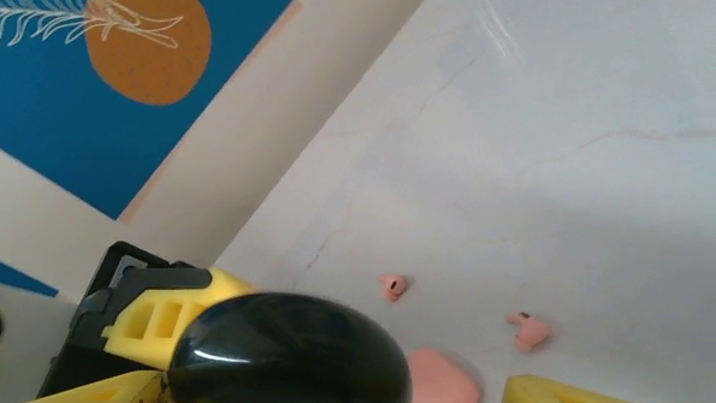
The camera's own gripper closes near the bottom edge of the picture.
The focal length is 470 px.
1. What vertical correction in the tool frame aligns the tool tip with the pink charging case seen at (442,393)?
152 millimetres down
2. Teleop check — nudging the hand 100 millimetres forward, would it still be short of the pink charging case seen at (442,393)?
yes
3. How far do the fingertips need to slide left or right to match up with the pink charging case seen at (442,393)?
68 millimetres right
